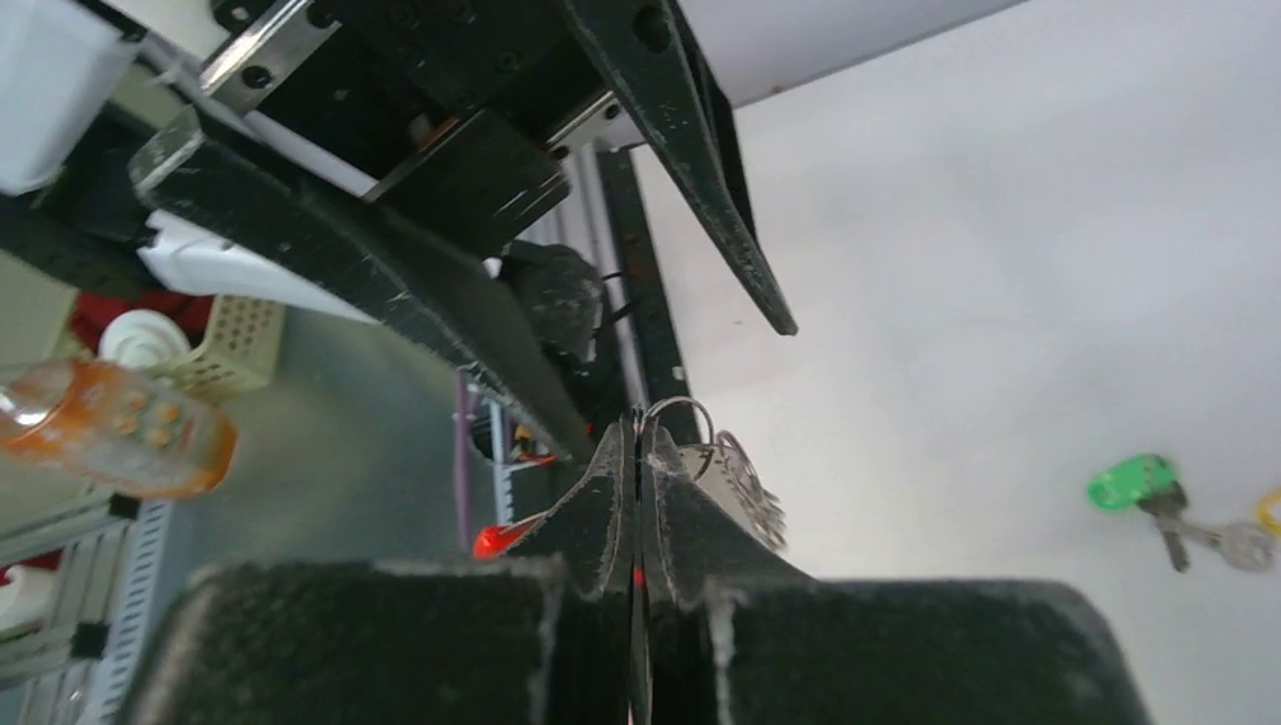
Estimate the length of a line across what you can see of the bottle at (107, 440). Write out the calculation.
True span ≈ 9.8 cm
Endpoints: (94, 484), (129, 372)
Span in the image = sqrt((129 - 94)^2 + (484 - 372)^2) = 117 px
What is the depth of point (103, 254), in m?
0.352
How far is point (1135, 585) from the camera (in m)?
0.359
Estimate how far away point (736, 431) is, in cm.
47.5
